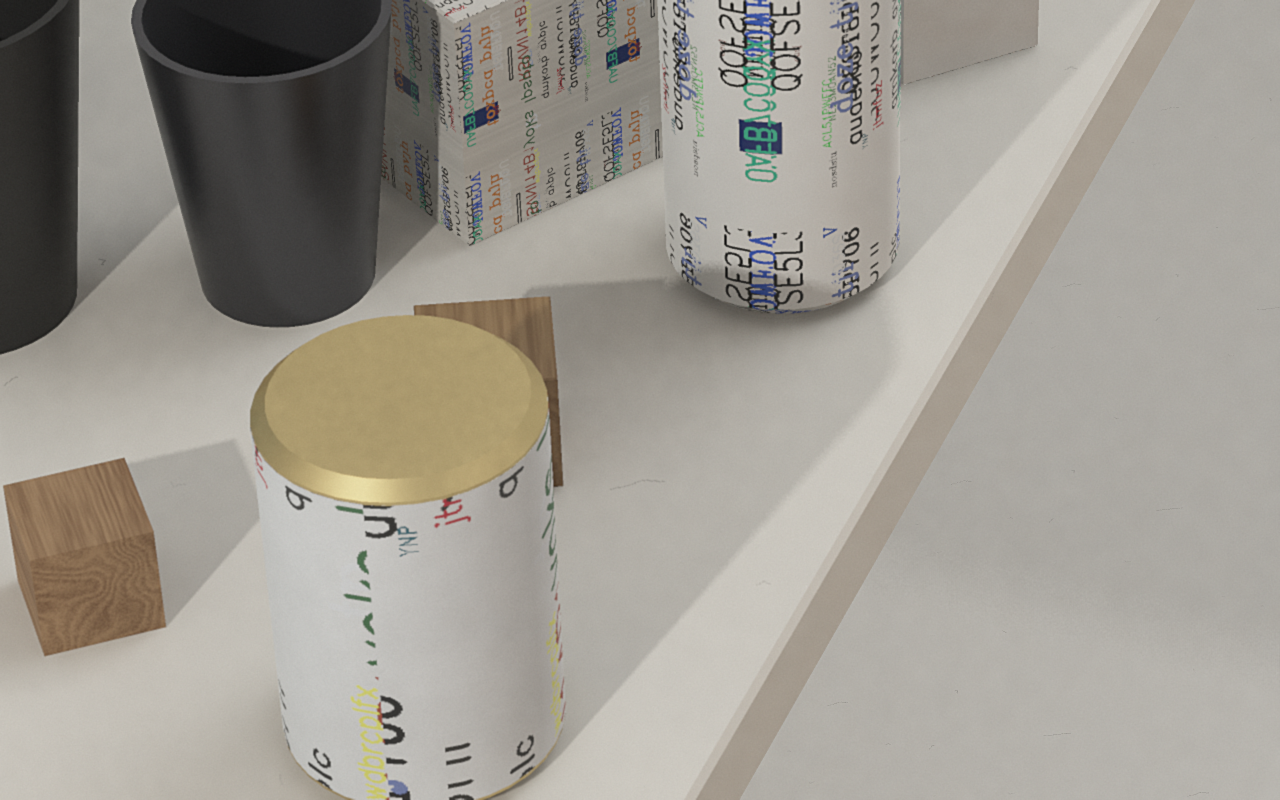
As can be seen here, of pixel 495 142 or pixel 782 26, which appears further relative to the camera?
pixel 495 142

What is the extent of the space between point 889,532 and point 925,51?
0.195m

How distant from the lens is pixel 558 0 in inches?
50.81

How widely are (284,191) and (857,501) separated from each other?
0.615 feet

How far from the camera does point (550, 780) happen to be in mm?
1132

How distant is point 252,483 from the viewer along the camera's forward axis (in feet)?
4.044

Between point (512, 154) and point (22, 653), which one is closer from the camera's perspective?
point (22, 653)

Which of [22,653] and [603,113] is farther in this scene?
[603,113]

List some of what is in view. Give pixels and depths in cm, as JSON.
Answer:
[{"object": "cup", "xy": [273, 146], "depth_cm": 124.0}, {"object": "can", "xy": [411, 559], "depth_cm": 106.7}]

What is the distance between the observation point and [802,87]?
1231mm

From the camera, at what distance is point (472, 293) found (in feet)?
4.265

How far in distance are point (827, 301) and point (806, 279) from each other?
1.1cm

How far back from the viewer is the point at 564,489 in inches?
48.27

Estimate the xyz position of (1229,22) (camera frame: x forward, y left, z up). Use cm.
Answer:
(312.2, -42.0, 26.9)

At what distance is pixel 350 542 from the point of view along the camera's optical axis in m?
1.066

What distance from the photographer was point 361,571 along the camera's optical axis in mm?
1071

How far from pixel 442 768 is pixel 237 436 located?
0.174 meters

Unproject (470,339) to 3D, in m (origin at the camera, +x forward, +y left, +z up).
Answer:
(1.100, 0.043, 0.015)
